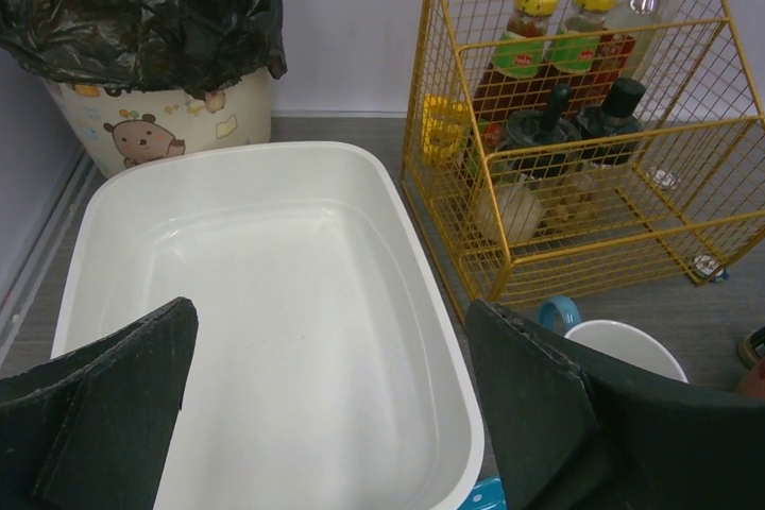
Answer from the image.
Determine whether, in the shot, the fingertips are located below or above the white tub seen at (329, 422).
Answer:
above
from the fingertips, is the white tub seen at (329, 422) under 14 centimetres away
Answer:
no
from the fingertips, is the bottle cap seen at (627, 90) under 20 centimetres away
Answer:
no
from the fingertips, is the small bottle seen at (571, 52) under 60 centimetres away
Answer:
yes
